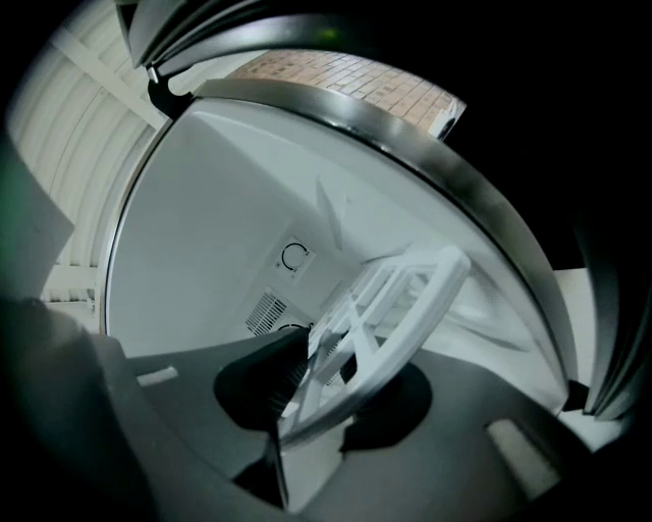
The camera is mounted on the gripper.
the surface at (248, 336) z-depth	25.7 cm.
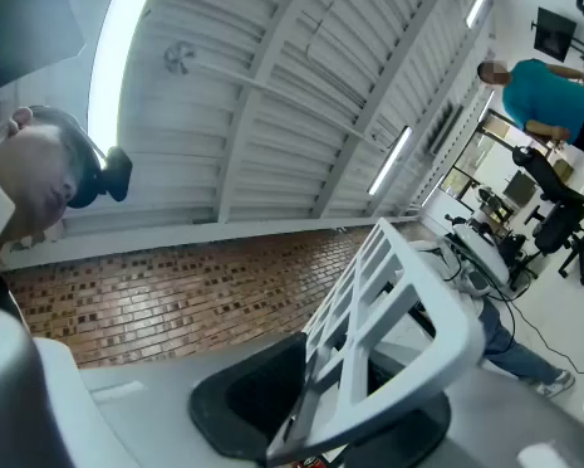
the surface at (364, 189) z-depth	336.7 cm.
